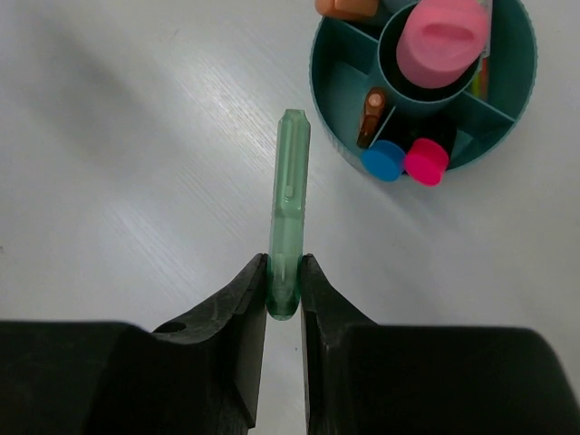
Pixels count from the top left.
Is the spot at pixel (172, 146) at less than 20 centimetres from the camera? No
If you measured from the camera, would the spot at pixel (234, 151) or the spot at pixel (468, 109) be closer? The spot at pixel (468, 109)
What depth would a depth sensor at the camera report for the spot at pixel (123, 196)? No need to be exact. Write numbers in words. Thirty-six centimetres
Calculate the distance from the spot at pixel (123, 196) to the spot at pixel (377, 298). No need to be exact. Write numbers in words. Twenty-eight centimetres
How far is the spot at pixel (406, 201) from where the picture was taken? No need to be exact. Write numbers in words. Thirty-three centimetres
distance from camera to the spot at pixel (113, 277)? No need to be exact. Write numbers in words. Thirty-seven centimetres
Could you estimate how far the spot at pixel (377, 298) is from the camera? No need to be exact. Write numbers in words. Thirty-four centimetres
